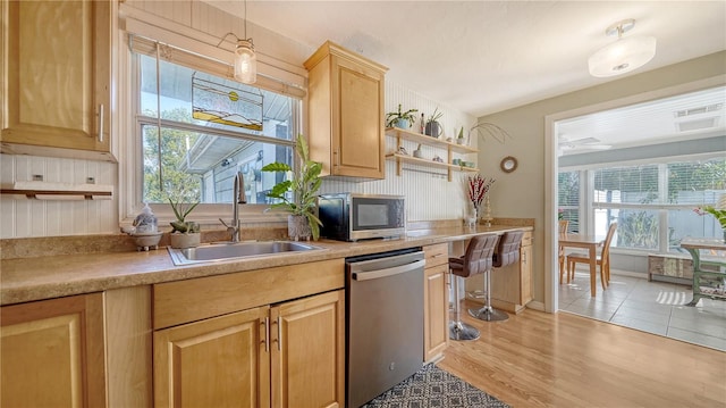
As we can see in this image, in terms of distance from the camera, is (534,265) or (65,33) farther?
(534,265)

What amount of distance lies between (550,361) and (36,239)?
318 cm

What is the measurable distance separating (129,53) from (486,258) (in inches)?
114

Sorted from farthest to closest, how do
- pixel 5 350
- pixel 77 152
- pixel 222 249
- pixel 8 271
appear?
1. pixel 222 249
2. pixel 77 152
3. pixel 8 271
4. pixel 5 350

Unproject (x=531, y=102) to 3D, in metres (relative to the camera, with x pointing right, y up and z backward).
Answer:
(2.02, 1.21, -3.25)

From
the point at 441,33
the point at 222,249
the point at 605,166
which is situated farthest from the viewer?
the point at 605,166

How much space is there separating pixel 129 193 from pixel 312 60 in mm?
1458

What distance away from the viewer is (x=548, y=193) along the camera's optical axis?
308 centimetres

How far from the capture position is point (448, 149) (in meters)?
3.25

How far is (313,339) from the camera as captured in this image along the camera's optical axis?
1342 millimetres

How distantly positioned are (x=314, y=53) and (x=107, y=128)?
4.45ft

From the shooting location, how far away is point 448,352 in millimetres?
2191

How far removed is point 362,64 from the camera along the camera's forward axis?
2.06m

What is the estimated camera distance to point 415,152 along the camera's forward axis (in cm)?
286

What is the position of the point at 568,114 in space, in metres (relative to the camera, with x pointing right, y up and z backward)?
(2.25, 0.98, -2.96)

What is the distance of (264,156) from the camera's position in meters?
2.05

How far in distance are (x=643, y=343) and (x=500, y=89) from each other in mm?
2663

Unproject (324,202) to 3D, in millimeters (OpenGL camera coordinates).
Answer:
(-283, 8, -2020)

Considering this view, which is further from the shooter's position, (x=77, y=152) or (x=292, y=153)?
(x=292, y=153)

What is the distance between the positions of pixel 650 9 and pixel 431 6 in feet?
4.64

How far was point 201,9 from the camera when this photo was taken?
168 centimetres

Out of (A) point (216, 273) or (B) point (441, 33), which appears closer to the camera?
(A) point (216, 273)

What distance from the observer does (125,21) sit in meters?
1.43
